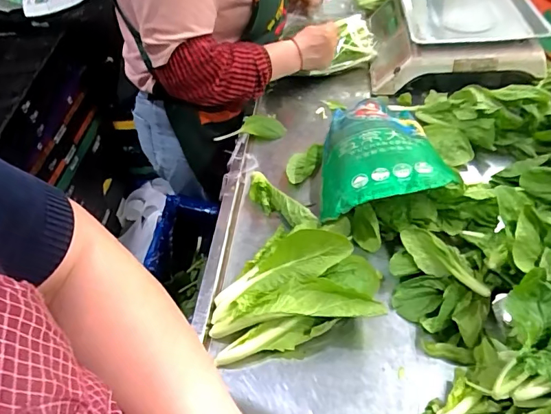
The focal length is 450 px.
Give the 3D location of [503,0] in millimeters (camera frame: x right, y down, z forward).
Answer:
(492, -445, 967)

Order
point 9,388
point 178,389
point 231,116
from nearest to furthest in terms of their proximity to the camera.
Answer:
point 9,388, point 178,389, point 231,116

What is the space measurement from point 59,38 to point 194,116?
1.018 meters

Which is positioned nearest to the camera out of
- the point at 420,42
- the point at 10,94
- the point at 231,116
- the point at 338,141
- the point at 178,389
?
the point at 178,389

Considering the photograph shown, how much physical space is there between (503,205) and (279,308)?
0.904 ft

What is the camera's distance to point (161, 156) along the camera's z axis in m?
1.006

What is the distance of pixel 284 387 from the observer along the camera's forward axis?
53.1 cm

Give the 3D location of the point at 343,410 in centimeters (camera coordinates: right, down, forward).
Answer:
(7.6, 23.0, 50.6)

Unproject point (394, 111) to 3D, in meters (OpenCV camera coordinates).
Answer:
(0.222, -0.177, 0.834)

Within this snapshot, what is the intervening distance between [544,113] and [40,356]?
83.2cm

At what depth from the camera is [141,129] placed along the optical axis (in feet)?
3.287

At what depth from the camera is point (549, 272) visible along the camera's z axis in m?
0.473

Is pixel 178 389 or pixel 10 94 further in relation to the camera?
pixel 10 94

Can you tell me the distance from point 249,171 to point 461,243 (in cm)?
36.2

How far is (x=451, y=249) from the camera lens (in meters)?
0.588

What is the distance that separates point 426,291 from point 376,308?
96 millimetres

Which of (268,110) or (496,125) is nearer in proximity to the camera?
(496,125)

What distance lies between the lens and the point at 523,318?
0.440 metres

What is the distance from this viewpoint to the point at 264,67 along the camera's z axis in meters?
0.795

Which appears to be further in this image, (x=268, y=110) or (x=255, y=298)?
(x=268, y=110)

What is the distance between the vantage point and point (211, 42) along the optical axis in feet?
2.422

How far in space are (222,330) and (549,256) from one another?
379 millimetres

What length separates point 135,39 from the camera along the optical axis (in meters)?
0.847
